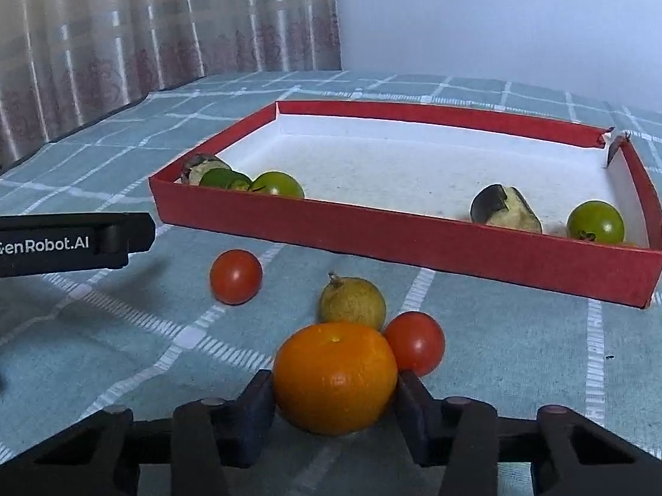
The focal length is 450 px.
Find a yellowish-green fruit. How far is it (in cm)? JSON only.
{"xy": [353, 302], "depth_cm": 18.5}
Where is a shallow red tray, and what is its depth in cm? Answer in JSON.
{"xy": [400, 235], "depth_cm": 22.6}
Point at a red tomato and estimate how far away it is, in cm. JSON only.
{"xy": [415, 342], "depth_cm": 16.4}
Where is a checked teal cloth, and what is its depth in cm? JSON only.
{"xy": [638, 384], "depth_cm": 15.6}
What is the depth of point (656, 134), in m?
0.416
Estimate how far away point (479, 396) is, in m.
0.165
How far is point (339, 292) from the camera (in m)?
0.189
